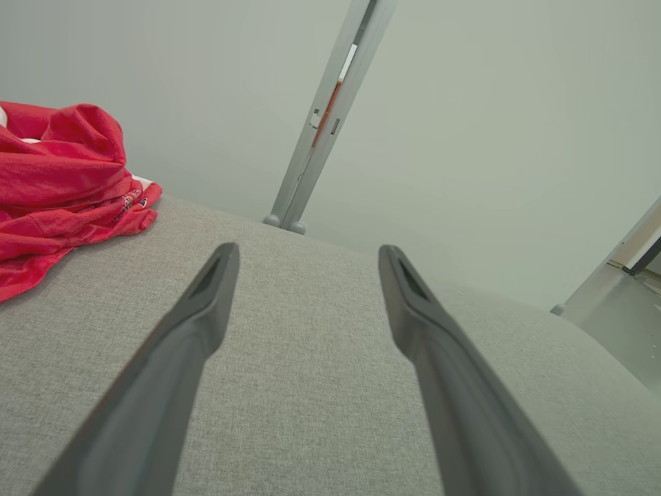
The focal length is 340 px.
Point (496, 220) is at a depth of 94.2 cm.
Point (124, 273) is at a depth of 27.8 cm.
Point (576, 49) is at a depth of 73.8 cm.
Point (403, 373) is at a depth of 32.6 cm.
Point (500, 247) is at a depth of 99.9 cm.
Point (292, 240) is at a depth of 47.2 cm.
